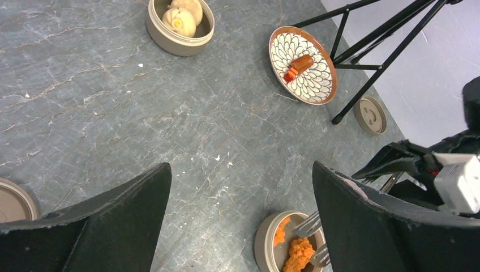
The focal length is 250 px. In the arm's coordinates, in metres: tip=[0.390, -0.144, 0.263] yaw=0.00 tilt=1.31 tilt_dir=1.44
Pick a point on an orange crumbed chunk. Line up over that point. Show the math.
Orange crumbed chunk: pixel (300, 251)
Where the gripper would land: (165, 210)
Offset right in the image ≈ 0.223 m
Offset up in the image ≈ -0.061 m
Image right, in the arm's axes = (cos(yaw), sin(yaw)) = (cos(0.00), sin(0.00)) = (1.000, 0.000)
Image up, in the arm's axes = (-sin(yaw), cos(yaw)) = (0.000, 1.000)
Move = offset right * image right + offset up * image up = 0.223 * (1.000, 0.000) + (-0.061) * (0.000, 1.000) = (0.223, -0.061) m
Target = tip + move = (0.390, -0.144) + (0.223, -0.061) = (0.613, -0.205) m
Distance to move = sqrt(0.223^2 + (-0.061)^2) = 0.231 m
Already lined up (within 0.02 m)? 0.231 >= 0.02, so no
